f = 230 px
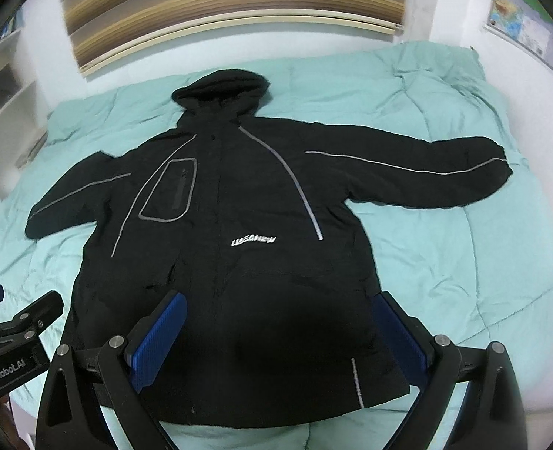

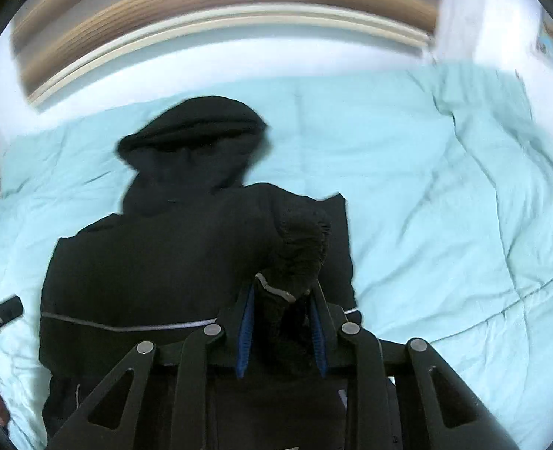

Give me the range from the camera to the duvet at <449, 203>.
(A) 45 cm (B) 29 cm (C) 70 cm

B

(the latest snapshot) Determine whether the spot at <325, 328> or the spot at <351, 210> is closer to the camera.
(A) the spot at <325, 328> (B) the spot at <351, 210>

A

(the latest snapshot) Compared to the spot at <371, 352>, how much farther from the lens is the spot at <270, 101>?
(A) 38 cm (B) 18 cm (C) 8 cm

A

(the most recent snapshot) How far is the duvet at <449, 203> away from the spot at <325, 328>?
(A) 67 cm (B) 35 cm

B

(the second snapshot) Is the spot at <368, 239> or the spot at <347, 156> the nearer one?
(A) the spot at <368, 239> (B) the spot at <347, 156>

A

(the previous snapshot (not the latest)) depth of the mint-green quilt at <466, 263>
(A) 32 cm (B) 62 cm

A

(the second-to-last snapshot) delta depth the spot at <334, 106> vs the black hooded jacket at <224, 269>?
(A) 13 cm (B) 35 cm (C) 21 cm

C

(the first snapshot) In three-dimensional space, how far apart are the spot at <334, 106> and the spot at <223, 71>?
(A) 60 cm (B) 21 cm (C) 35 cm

C

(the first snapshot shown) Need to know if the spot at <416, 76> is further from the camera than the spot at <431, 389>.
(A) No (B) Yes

B

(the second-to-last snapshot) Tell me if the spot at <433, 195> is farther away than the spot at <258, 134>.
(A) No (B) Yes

A

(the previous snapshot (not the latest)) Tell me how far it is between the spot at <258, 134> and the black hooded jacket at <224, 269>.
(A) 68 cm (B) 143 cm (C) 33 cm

C

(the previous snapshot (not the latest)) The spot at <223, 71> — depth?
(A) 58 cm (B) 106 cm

A

